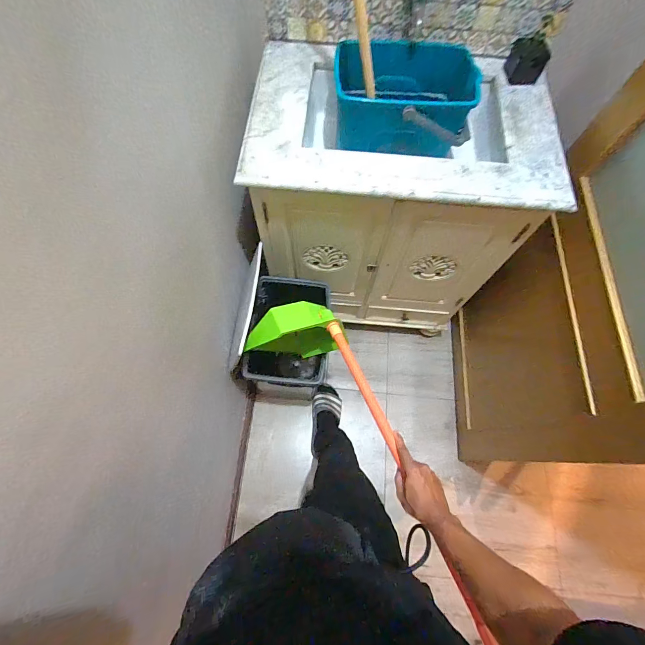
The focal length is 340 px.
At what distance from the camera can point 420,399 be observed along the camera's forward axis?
1394 mm

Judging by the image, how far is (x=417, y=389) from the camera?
1400 mm

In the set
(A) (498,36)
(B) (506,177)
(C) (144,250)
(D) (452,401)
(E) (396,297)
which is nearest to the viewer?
(C) (144,250)

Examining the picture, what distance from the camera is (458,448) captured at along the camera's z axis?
51.76 inches

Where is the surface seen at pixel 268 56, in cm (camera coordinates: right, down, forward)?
(-13.2, -65.6, 84.9)

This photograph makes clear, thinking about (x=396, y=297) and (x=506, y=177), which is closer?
(x=506, y=177)

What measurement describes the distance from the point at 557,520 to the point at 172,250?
1606 mm

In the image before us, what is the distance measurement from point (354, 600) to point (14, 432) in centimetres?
39.0

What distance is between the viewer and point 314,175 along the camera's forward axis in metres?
0.73

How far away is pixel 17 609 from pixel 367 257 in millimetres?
890

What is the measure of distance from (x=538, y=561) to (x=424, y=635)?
118.7 cm

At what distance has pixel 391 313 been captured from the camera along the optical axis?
1.32 meters

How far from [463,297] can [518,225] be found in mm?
298

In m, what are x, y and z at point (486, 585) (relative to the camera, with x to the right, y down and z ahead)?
(0.212, 0.341, 0.446)

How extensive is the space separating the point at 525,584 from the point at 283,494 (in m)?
0.94

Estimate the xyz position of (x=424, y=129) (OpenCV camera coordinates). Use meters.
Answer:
(0.214, -0.406, 0.723)

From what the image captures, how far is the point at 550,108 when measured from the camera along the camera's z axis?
2.568 feet

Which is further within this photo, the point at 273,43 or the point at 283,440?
the point at 283,440

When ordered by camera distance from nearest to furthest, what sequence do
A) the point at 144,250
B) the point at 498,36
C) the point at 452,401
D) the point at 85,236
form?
the point at 85,236 < the point at 144,250 < the point at 498,36 < the point at 452,401

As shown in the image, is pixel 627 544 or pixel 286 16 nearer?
pixel 286 16

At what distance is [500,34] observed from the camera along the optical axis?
80.9cm

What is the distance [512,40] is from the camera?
2.647ft

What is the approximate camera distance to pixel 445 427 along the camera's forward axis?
1368mm
